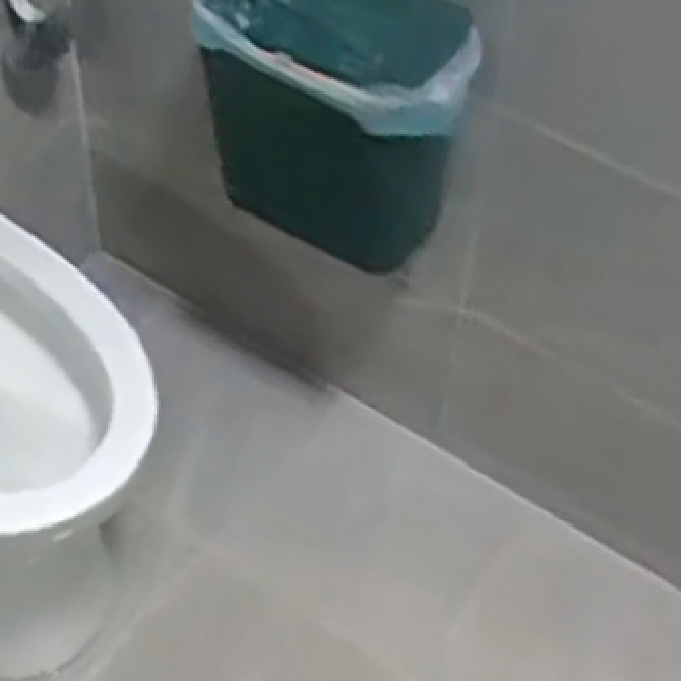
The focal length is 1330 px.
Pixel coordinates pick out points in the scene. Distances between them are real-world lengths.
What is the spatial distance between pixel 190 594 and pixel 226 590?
0.154 feet

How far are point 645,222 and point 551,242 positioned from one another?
0.125 meters

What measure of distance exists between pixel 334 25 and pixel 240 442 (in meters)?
0.713

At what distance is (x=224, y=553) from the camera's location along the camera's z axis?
5.627ft

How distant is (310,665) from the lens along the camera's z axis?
5.452ft

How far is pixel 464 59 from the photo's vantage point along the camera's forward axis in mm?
1261

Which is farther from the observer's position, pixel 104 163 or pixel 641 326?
pixel 104 163

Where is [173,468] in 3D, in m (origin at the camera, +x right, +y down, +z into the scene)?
(-0.217, 0.166, 1.742)

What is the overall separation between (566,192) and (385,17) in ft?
0.969

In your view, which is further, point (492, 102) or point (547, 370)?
point (547, 370)

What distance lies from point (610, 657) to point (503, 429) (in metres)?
0.313

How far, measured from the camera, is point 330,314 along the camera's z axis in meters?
1.838

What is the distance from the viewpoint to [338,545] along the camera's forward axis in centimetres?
175.5

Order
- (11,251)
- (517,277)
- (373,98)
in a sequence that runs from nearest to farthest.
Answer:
(373,98) → (11,251) → (517,277)

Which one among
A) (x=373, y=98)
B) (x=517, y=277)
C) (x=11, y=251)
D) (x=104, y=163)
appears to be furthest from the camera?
(x=104, y=163)

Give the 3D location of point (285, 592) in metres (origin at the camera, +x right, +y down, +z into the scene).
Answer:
(-0.070, 0.319, 1.704)

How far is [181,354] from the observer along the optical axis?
1.840 m

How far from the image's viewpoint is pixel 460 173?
58.29 inches

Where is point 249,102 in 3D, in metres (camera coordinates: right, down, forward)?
(-0.091, -0.236, 1.314)

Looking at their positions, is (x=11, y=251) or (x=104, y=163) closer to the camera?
(x=11, y=251)

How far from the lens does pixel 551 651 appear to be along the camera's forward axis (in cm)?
171.4

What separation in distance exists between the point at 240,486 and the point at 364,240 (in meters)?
0.457

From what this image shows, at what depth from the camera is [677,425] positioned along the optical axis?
153.4 centimetres
